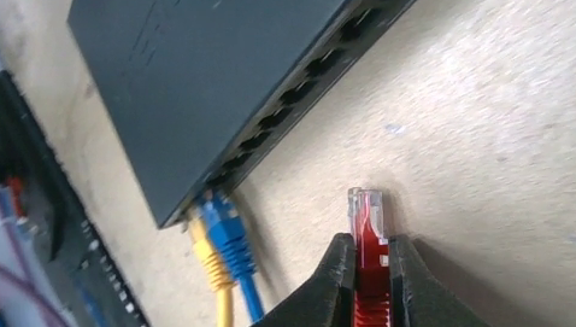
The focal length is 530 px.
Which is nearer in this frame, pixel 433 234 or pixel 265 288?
pixel 433 234

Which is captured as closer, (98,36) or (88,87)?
(98,36)

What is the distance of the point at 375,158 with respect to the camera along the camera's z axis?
15.0cm

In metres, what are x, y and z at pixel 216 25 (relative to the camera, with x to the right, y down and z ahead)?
(-0.019, -0.038, 0.154)

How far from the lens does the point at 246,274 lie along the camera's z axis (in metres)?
0.199

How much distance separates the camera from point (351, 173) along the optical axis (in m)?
0.160

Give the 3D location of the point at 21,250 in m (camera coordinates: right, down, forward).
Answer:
(-0.246, 0.082, 0.533)

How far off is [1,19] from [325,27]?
14.81 inches

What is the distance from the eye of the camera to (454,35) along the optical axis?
120mm

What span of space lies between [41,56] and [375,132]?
0.292m

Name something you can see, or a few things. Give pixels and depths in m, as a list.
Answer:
- yellow plug [210,262]: 0.210 m
- blue plug [229,235]: 0.197 m
- red plug [370,216]: 0.146 m

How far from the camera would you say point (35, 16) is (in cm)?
36.1

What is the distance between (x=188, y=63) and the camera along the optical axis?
6.72 inches

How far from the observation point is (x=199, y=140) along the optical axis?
0.177 meters

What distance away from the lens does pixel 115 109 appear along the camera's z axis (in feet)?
0.731

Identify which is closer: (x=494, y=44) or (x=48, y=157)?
(x=494, y=44)

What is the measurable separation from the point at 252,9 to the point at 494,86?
64 millimetres

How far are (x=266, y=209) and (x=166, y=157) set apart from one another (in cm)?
4.0
